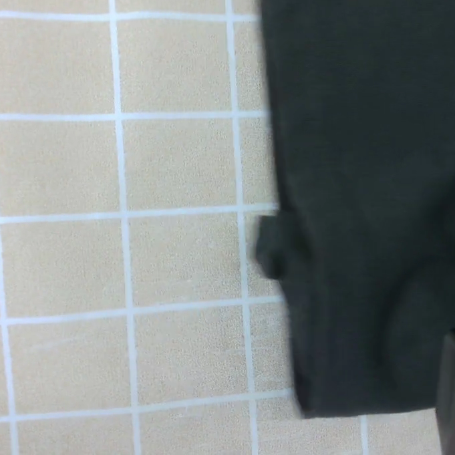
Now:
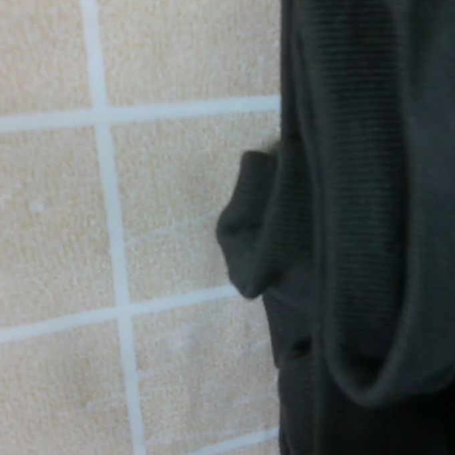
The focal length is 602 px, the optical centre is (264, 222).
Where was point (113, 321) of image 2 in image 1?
[240, 306]
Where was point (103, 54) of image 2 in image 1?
[241, 179]
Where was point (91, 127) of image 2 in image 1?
[235, 209]
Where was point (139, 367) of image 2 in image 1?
[252, 334]
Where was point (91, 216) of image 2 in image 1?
[233, 251]
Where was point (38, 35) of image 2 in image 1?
[216, 172]
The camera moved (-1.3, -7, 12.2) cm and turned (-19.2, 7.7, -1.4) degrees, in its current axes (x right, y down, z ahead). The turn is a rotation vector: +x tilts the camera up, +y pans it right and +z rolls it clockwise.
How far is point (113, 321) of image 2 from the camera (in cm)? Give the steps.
In image 1: (240, 306)
Lens distortion: small
With the camera's turn undone = (240, 306) rotated by (19.2, -7.7, 1.4) degrees = (157, 100)
Shift in y = 100 - 321 = -221 px
Pixels from centre = 100 - 222 = -122 px
Depth = (focal length · move down - pixels from centre · move ahead) / shift = (602 · (-7) - (-122) · 12.2) / (-221) = (-4214 - (-1488.4)) / (-221) = -2725.6 / (-221) = 12.3 cm
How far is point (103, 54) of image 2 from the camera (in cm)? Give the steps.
In image 1: (241, 179)
Lens distortion: small
With the camera's turn undone = (241, 179) rotated by (19.2, -7.7, 1.4) degrees = (156, -41)
Shift in y = -41 - 54 = -95 px
Pixels from centre = -41 - 222 = -263 px
Depth = (focal length · move down - pixels from centre · move ahead) / shift = (602 · (-7) - (-263) · 12.2) / (-95) = (-4214 - (-3208.6)) / (-95) = -1005.4 / (-95) = 10.6 cm
